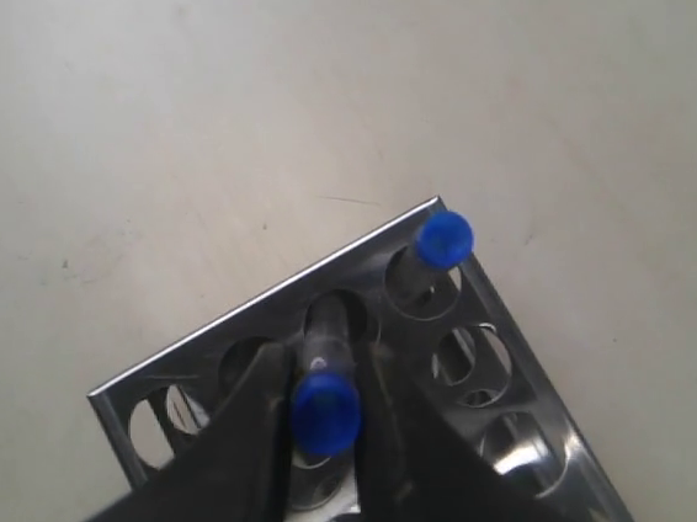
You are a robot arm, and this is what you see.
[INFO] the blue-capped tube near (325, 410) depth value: 4.3 inches
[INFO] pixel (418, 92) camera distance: 9.8 inches
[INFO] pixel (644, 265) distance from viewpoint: 9.8 inches
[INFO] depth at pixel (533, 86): 9.8 inches
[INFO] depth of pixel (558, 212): 9.7 inches
